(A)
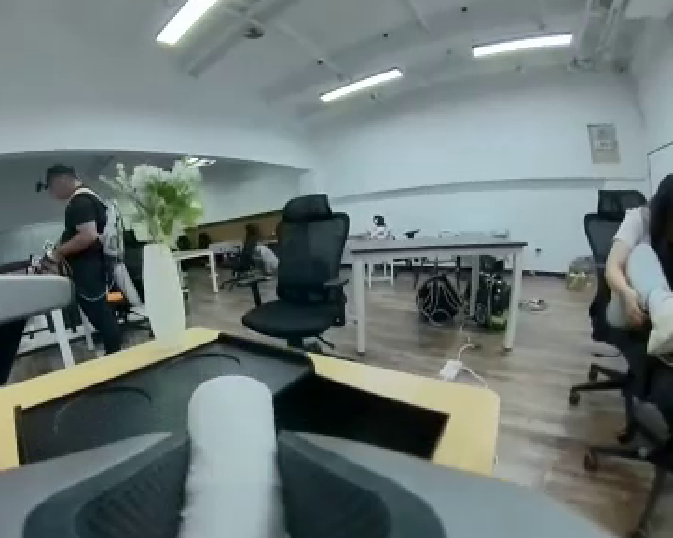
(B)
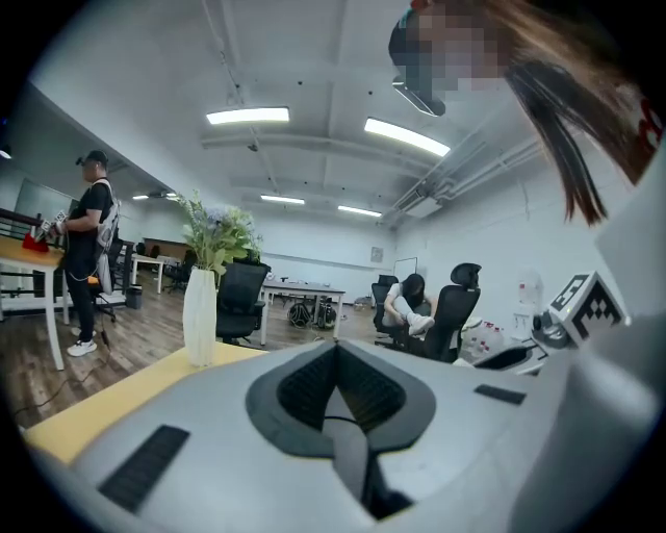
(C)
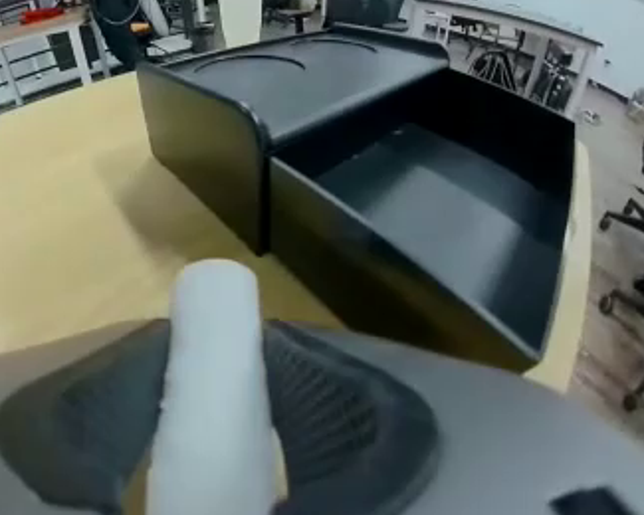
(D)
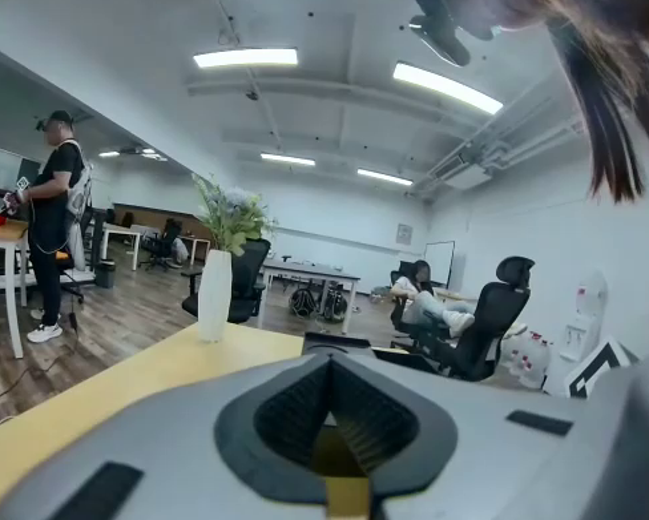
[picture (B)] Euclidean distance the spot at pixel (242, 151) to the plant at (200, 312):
4.1 m
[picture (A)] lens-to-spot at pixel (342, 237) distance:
1.7 m
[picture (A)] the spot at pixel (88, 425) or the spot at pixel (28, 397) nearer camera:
The spot at pixel (88, 425)
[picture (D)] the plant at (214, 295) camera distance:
0.4 m
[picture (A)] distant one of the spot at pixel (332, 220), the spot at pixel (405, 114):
The spot at pixel (405, 114)
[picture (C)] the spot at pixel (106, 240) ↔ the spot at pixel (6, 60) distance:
2.8 m
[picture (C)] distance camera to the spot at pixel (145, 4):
1.2 m
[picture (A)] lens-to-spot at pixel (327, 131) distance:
5.3 m
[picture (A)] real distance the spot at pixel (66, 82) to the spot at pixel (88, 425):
3.8 m
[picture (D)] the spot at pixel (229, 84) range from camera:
2.5 m
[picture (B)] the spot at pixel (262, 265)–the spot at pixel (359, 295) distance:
4.2 m
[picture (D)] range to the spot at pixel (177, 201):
4.6 m
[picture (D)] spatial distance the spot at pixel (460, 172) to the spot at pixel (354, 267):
3.4 m
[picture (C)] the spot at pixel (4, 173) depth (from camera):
0.2 m
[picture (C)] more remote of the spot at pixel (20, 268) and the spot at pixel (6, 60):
The spot at pixel (6, 60)
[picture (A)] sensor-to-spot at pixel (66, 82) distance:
1.9 m
